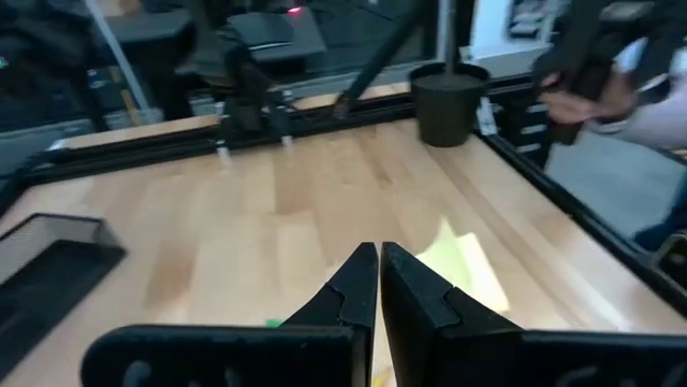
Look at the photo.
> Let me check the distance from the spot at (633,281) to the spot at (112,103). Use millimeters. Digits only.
2622
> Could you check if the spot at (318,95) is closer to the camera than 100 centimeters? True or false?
true
